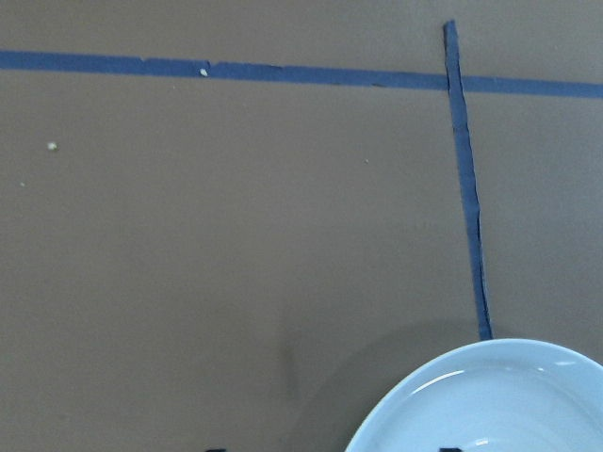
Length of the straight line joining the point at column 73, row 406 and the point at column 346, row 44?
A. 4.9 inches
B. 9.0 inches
B
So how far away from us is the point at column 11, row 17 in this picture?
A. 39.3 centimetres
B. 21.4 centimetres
B
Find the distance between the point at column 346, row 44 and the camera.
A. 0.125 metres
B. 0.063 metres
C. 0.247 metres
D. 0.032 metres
C
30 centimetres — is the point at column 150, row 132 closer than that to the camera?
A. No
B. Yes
B
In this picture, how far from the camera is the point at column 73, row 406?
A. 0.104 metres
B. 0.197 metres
B
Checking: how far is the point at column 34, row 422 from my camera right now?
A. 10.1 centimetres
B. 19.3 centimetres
B
